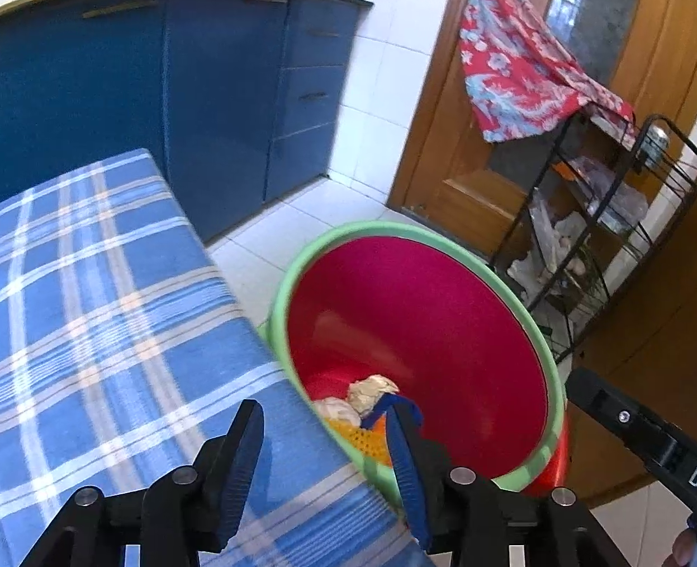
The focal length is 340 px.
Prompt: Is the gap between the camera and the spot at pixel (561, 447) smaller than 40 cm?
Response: Yep.

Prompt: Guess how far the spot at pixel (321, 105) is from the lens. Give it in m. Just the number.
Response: 1.108

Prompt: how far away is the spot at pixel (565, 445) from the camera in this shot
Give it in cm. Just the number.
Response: 24.8

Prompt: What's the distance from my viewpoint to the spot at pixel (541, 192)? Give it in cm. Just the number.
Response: 99.4

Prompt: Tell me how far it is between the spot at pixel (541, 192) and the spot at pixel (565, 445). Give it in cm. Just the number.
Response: 97.8

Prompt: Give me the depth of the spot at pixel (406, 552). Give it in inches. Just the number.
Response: 4.7

